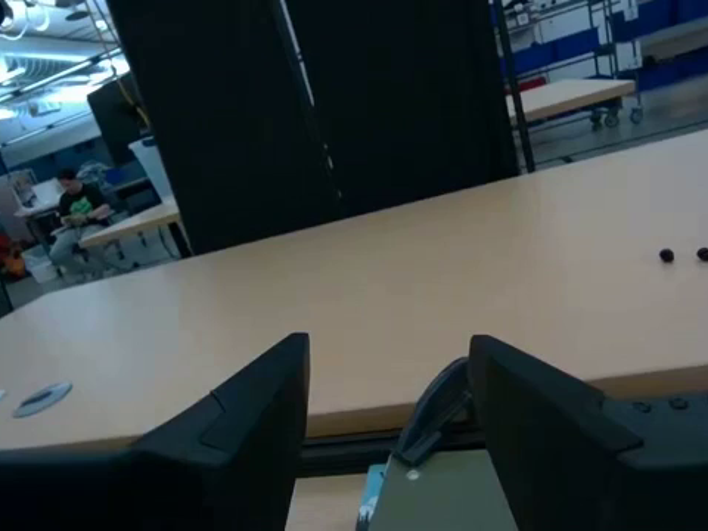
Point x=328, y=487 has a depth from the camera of 37 cm.
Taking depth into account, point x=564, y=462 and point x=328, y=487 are 33 cm apart.
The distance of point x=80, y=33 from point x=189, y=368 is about 580 cm.
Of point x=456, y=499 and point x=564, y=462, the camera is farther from point x=456, y=499.
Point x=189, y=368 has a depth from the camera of 60 cm.
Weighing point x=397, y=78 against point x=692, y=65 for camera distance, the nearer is point x=397, y=78.
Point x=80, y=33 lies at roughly 502 cm from the camera.
